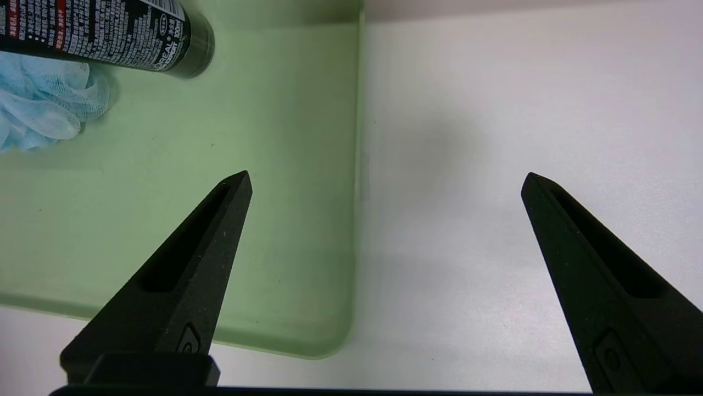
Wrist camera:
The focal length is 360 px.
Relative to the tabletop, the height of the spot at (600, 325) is 14.7 centimetres.
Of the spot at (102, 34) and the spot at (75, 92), the spot at (75, 92) is lower.
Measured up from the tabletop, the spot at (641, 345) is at 16.0 centimetres.
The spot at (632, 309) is 15.6 centimetres above the tabletop.
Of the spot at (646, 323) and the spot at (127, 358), the spot at (646, 323) is lower.
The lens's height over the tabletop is 24.0 centimetres.
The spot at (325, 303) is 0.0 centimetres above the tabletop.
